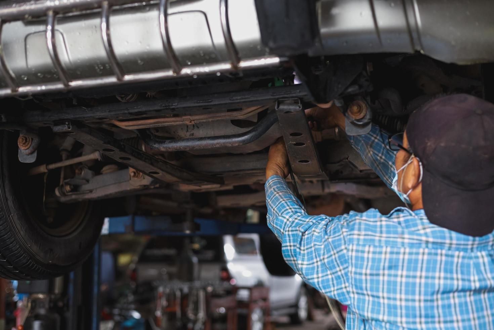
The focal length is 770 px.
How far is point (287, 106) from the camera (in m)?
1.882
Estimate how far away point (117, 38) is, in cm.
175.5
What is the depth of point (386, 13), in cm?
166.7
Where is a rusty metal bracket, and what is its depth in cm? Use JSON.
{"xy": [134, 157], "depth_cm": 221.6}
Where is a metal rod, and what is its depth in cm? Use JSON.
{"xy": [187, 119], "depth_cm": 203.9}
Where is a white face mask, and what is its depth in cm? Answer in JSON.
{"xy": [396, 180], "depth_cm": 189.8}
